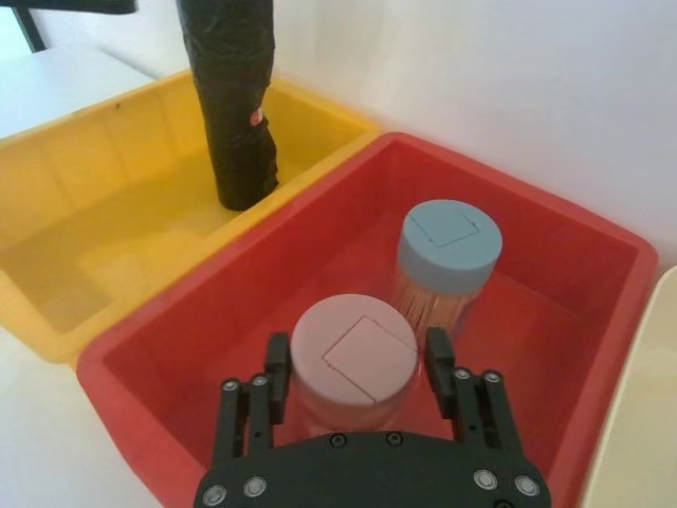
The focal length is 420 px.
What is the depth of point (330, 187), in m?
0.250
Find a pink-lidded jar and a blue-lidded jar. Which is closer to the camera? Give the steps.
Pink-lidded jar: pixel (353, 352), depth ≈ 16.0 cm
Blue-lidded jar: pixel (451, 245), depth ≈ 20.3 cm
Depths: 16.0 < 20.3
Closer to the camera: pink-lidded jar
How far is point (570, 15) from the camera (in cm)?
21.0
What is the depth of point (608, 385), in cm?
16.8
